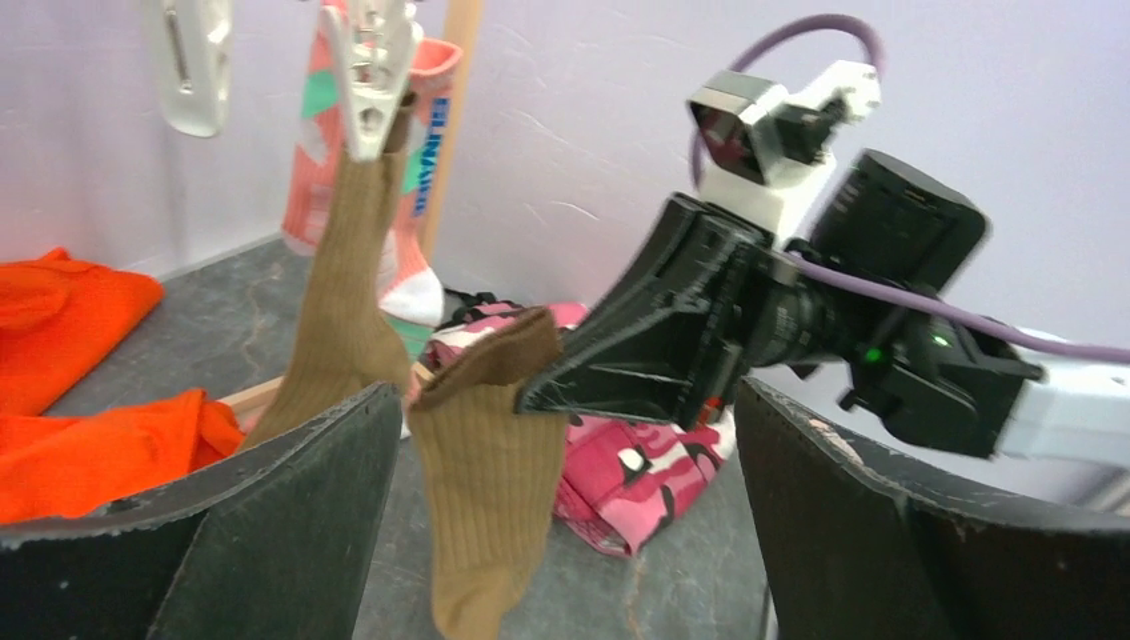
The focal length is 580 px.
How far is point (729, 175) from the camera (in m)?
0.270
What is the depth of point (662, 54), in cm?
60.6
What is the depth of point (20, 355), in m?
0.481
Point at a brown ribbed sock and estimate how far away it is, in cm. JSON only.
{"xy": [492, 452], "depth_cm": 27.0}
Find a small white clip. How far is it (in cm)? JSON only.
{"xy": [185, 32], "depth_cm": 13.9}
